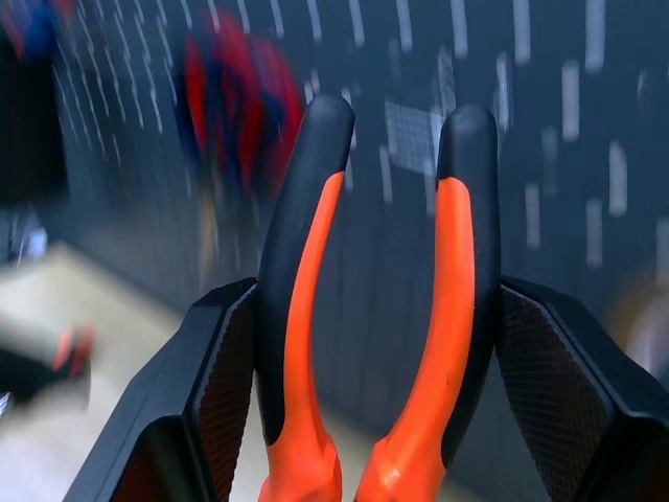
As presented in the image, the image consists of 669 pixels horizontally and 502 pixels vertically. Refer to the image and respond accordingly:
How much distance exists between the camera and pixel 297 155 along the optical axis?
97mm

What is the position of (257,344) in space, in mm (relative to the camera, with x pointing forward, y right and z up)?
(86, -16, -20)

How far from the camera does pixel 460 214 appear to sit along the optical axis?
0.288 ft

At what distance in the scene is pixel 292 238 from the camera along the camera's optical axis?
0.088 meters

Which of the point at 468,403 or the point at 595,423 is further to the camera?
the point at 468,403

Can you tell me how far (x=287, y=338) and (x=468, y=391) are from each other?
0.038 m

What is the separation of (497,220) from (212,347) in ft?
0.214

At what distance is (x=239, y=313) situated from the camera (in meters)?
0.080

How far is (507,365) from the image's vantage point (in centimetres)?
8.4

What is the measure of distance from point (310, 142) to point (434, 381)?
58 millimetres

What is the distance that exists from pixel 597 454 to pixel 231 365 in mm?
59

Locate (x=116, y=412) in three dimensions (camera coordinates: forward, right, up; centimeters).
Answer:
(6.0, -3.2, -2.4)

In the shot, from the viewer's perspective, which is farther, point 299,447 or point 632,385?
point 299,447

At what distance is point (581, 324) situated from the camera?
7.0cm

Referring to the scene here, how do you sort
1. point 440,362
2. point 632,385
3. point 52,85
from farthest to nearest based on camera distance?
point 52,85 > point 440,362 > point 632,385

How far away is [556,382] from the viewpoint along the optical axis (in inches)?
2.69

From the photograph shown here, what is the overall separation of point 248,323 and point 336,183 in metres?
0.036

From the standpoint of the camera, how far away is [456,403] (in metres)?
0.080

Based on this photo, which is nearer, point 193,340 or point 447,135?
point 193,340

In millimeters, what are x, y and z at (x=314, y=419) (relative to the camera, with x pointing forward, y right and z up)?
(85, -4, -35)

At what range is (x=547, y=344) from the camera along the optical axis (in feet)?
0.232

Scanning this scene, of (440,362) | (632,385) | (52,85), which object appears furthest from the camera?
(52,85)

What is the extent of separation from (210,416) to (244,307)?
0.024 m
